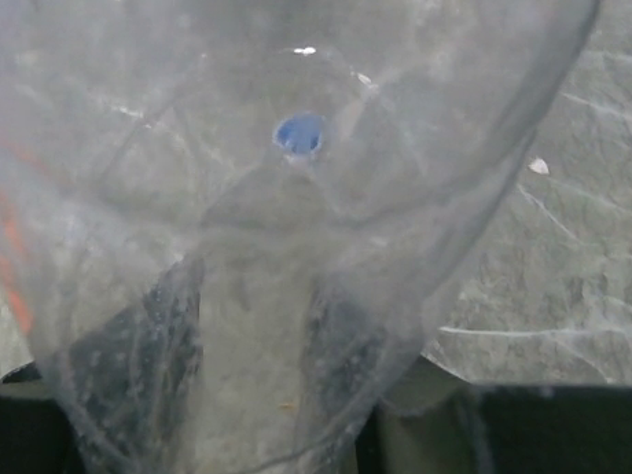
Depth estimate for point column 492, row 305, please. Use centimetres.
approximately 26.3 centimetres
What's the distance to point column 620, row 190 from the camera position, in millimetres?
approximately 275 millimetres
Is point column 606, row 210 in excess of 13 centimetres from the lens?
yes
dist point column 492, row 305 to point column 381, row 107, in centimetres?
approximately 12.7 centimetres
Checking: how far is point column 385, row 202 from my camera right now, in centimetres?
approximately 29.0 centimetres
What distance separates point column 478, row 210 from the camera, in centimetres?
approximately 29.4 centimetres
